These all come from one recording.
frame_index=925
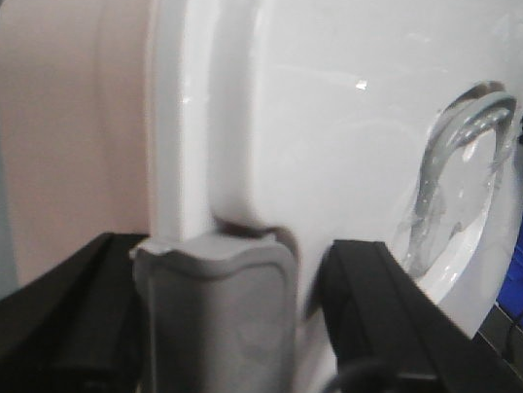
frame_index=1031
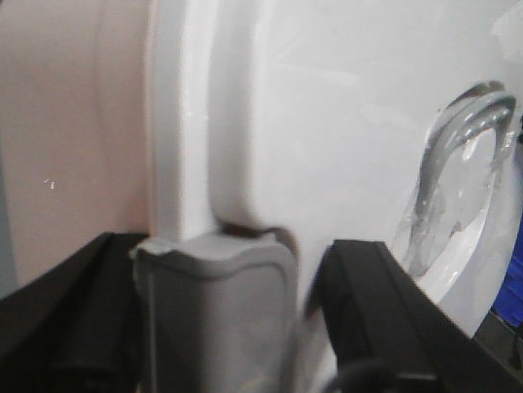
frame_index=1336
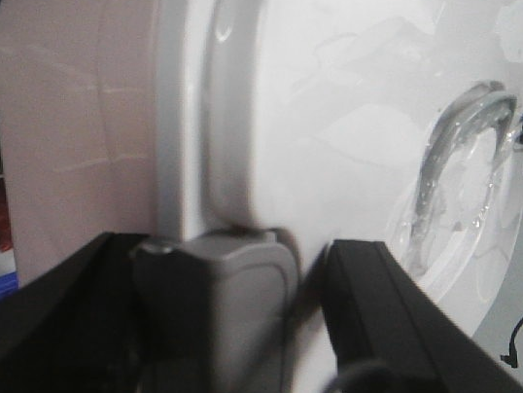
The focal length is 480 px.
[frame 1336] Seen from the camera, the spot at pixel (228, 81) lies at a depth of 0.085 m.
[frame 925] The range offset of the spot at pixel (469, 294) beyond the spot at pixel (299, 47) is 0.224 m.
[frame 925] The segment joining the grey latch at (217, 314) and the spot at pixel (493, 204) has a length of 0.238 m.
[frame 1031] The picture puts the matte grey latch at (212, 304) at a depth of 0.086 m.
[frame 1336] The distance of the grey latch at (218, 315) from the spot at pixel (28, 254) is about 0.079 m.
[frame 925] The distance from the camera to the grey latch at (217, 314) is 0.087 m.
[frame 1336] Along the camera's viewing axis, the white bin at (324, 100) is 0.104 m out.
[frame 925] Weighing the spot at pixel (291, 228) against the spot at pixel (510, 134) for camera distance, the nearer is the spot at pixel (291, 228).
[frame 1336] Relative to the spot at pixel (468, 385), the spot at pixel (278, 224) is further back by 0.035 m.
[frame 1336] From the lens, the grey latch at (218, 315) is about 0.085 m away.
